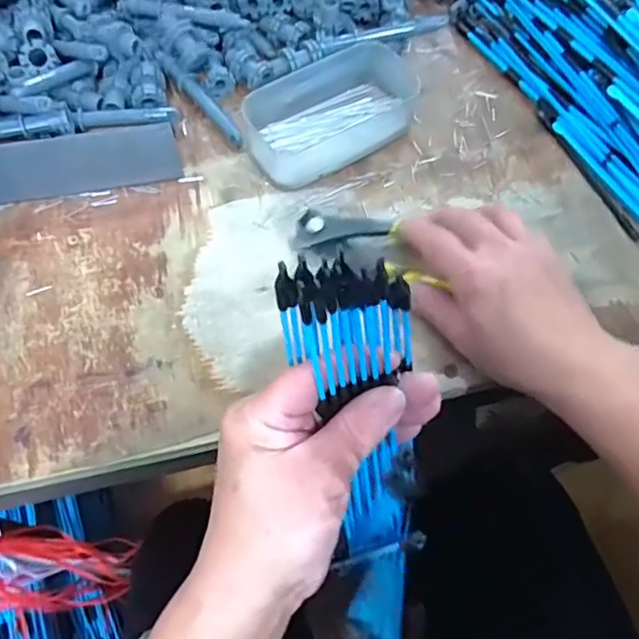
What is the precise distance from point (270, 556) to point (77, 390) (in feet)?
0.56

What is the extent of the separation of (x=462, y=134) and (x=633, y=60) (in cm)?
11.6

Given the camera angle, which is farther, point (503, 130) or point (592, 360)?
point (503, 130)

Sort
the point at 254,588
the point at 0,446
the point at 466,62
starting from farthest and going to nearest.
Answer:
the point at 466,62
the point at 0,446
the point at 254,588

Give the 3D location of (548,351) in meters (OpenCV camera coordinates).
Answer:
(0.115, 0.016, 0.302)

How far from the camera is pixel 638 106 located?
1.295ft

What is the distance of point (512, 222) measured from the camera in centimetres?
35.1

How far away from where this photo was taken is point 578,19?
41.9 centimetres

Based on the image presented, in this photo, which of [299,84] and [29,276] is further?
[299,84]

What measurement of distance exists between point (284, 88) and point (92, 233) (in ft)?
0.55

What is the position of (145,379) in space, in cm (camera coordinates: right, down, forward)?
(-10.0, 3.4, 34.6)

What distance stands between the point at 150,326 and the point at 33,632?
460mm

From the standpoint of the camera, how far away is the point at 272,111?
1.404 feet

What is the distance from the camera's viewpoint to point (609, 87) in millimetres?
408

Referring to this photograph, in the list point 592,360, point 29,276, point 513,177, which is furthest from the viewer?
point 513,177

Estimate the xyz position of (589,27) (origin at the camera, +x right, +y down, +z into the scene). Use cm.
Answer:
(18.6, -20.0, 41.2)

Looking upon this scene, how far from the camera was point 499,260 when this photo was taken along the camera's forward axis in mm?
314

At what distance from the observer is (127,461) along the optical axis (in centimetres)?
33.0

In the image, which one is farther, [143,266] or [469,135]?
[469,135]

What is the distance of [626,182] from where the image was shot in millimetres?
405

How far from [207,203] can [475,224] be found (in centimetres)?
17.6

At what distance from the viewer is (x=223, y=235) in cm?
39.0
